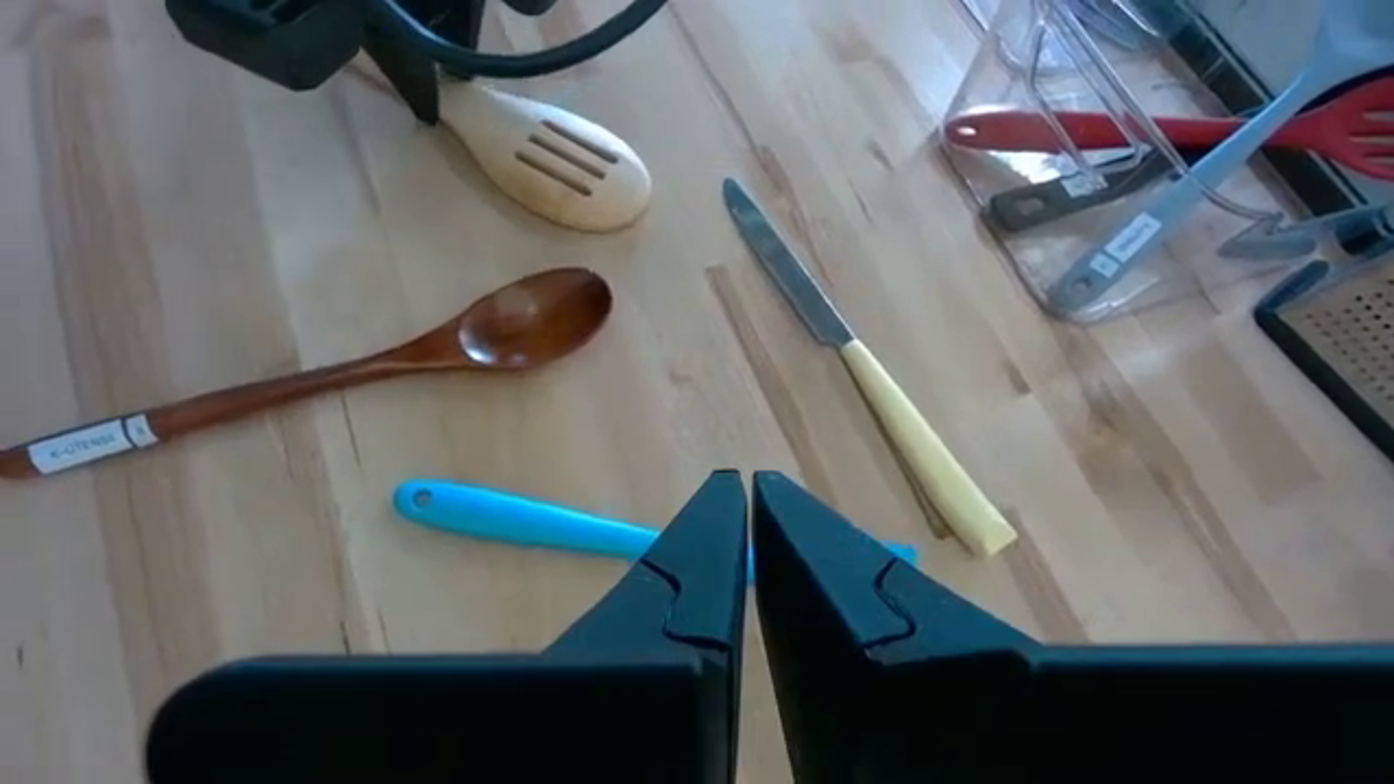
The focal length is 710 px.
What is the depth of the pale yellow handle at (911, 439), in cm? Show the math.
Physical span ≈ 10.8 cm
Opposite edges: (841, 351), (998, 549)
Span in the image = √((998 - 841)² + (549 - 351)²) = 253 px
Distance from the camera = focal length · physical span / span in the image = 710 · 10.8 / 253 = 30.3 cm
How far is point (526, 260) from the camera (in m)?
0.319
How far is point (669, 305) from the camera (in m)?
0.325
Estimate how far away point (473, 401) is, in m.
0.287
